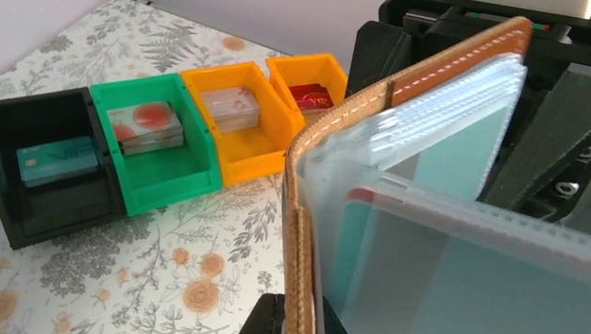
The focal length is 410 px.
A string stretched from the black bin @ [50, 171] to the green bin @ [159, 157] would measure fourteen centimetres.
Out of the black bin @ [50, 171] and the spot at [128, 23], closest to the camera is the black bin @ [50, 171].
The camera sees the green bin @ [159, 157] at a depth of fifty-seven centimetres.
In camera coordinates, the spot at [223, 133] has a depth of sixty-two centimetres.
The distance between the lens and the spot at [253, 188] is fifty-seven centimetres.
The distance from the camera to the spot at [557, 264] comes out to seven centimetres.
